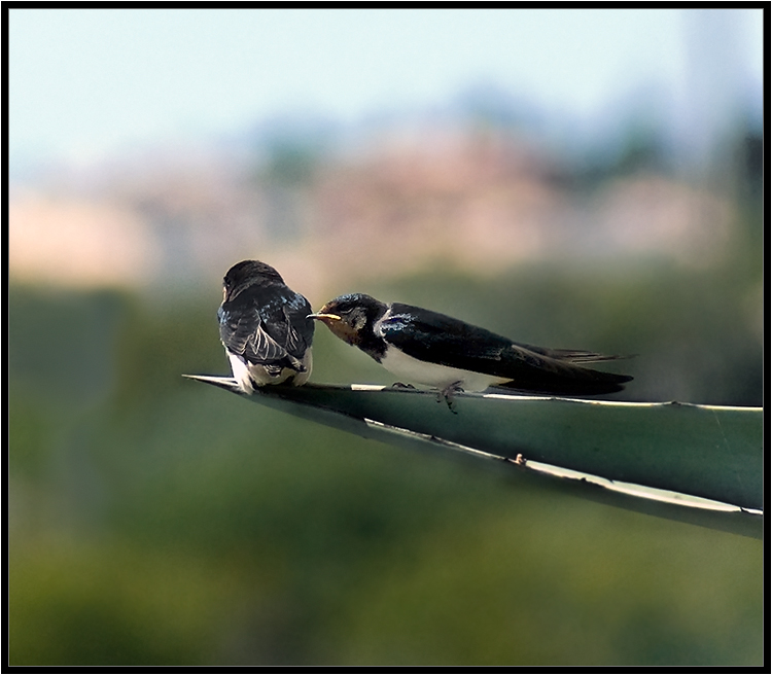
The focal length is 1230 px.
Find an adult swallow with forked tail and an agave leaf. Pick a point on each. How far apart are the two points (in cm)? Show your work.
Adult swallow with forked tail: at (459, 352), depth ≈ 60.7 cm
Agave leaf: at (568, 441), depth ≈ 58.9 cm
Difference across the image ≈ 6.7 cm
Depth difference = 60.7 − 58.9 = 1.8 cm
Straight-line distance = √(difference across the image² + depth difference²) = √(6.7² + 1.8²) = 6.9 cm
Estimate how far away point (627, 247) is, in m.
0.650
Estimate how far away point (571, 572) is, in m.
0.650
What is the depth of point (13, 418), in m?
0.643
